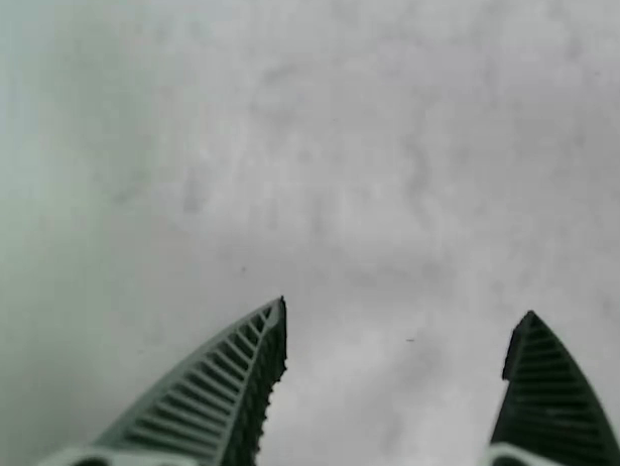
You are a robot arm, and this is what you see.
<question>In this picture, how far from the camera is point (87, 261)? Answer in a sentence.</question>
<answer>The camera is 16.8 cm from point (87, 261).</answer>
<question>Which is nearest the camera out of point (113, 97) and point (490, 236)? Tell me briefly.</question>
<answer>Point (490, 236).</answer>
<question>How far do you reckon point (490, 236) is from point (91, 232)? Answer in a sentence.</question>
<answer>My estimate is 13.9 cm.</answer>
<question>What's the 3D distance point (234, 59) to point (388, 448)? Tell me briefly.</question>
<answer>Close to 14.1 cm.</answer>
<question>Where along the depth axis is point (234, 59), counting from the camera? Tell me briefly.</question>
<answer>Looks like 16.0 cm.</answer>
